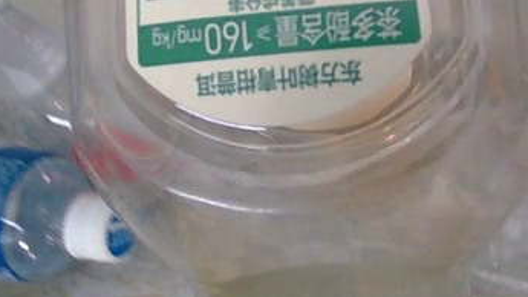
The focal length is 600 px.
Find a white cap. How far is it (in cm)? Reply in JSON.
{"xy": [97, 234], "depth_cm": 26.5}
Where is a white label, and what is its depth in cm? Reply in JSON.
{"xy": [277, 8], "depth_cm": 6.5}
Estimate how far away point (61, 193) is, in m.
0.278
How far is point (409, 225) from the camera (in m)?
0.070
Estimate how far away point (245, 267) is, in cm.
7.1
